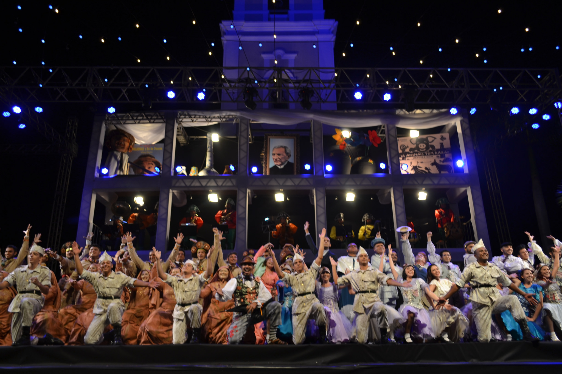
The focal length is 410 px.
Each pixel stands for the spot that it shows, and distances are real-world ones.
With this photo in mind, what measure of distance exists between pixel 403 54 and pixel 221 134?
678 cm

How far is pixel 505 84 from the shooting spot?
10578 mm

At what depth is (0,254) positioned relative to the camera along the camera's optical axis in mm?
7562

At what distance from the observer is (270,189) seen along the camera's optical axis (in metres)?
12.5

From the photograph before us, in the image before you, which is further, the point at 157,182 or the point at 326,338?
the point at 157,182

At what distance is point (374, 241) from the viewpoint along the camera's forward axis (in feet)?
25.1

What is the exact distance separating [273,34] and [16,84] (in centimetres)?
863

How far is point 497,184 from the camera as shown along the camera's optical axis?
42.6 ft

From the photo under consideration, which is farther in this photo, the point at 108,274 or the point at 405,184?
the point at 405,184

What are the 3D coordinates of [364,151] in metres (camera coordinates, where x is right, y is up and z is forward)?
(2.74, 1.15, 13.48)

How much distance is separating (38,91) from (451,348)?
11328mm

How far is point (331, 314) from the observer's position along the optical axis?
5984 millimetres

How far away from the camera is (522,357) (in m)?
5.51

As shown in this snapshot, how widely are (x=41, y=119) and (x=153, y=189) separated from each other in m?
3.79

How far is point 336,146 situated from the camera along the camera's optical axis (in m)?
13.0

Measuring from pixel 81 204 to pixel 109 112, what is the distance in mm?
2925

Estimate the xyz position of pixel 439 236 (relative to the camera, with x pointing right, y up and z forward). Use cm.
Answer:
(463, -143, 1202)

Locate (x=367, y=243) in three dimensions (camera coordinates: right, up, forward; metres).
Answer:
(2.50, -1.65, 11.95)

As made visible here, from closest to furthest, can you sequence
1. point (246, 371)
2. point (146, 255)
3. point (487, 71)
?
1. point (246, 371)
2. point (146, 255)
3. point (487, 71)

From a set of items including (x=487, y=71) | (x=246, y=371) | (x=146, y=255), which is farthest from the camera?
(x=487, y=71)

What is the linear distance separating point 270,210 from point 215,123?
11.1ft

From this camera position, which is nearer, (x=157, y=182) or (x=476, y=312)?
(x=476, y=312)

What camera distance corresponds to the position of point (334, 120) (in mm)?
12398
